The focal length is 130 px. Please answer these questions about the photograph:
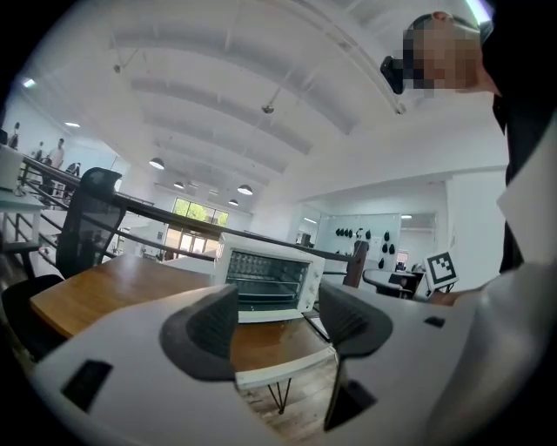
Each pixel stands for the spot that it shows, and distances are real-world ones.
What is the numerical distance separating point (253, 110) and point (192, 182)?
176.20 inches

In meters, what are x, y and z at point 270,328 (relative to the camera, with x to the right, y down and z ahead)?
(-0.030, 0.359, 0.367)

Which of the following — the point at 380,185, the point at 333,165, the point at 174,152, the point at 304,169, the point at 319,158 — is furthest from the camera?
the point at 174,152

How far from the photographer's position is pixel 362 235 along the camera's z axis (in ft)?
11.747

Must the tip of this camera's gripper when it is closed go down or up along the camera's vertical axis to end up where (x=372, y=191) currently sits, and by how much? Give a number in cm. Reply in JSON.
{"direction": "up", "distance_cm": 60.0}

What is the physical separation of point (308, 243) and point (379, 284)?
2.892m

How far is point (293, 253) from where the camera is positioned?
1.566 feet

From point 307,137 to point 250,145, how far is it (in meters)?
1.871

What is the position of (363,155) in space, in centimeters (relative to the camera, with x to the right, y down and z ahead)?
(150.2, -118.3, 197.3)

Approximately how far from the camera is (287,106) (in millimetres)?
2341

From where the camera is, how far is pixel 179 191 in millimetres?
5248

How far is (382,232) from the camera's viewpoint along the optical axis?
3.067 metres

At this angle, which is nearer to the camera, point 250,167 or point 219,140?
point 219,140

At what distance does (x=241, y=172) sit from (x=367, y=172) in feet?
16.275

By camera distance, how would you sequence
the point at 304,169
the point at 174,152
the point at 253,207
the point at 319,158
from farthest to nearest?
the point at 253,207 > the point at 174,152 > the point at 304,169 > the point at 319,158

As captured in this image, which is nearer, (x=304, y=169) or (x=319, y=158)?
(x=319, y=158)

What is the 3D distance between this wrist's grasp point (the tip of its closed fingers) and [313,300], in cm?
51.6

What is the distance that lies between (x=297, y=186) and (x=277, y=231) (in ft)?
5.598

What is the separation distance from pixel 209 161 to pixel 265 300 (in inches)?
227.21

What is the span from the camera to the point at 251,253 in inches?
16.05

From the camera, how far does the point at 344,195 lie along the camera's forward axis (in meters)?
2.630

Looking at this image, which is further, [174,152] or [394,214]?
[174,152]

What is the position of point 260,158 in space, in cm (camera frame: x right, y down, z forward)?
(-67.2, -228.4, 443.6)

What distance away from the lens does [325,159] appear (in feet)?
9.564

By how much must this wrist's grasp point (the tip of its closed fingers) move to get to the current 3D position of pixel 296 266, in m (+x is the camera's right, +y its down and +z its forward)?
(0.071, 0.158, 0.476)

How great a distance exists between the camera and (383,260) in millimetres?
2842

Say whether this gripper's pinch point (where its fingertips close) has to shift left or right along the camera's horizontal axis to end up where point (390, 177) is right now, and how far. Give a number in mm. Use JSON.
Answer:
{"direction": "right", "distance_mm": 1575}
